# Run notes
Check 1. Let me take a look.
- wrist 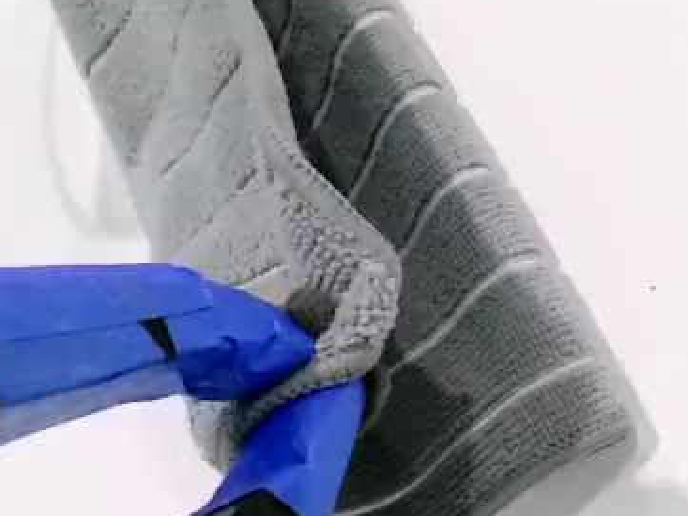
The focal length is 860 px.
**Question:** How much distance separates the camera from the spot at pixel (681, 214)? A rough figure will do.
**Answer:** 177 millimetres from the camera.

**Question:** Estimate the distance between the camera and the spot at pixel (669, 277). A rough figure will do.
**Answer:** That's 179 millimetres.

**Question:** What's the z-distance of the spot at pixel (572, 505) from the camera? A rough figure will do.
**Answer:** Its depth is about 193 millimetres.

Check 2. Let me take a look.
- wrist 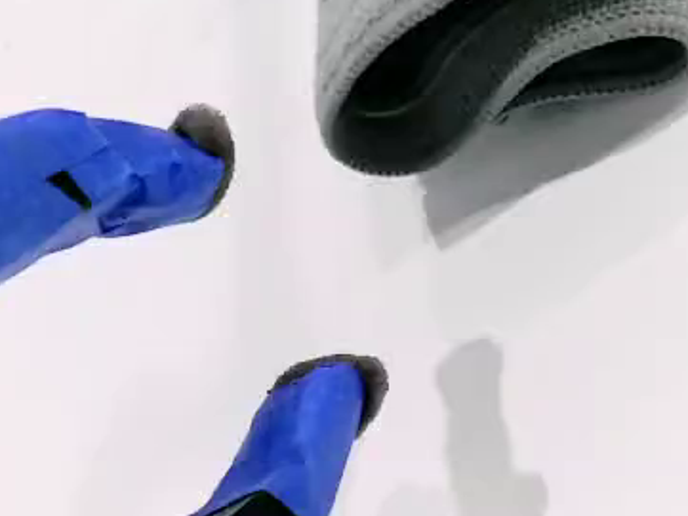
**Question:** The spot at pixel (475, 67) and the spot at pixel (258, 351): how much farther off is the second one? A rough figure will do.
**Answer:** The gap is 75 millimetres.

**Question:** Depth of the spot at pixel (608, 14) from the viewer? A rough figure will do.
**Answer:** 140 millimetres.

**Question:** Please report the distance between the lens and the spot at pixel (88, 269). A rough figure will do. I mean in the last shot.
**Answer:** The spot at pixel (88, 269) sits about 298 millimetres away.

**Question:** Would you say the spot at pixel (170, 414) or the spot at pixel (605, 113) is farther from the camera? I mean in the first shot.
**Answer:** The spot at pixel (170, 414), by depth.

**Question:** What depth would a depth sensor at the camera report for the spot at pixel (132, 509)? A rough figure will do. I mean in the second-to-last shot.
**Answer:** About 298 millimetres from the camera.

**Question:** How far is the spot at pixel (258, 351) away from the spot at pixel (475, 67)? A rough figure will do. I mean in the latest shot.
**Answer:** roughly 107 millimetres

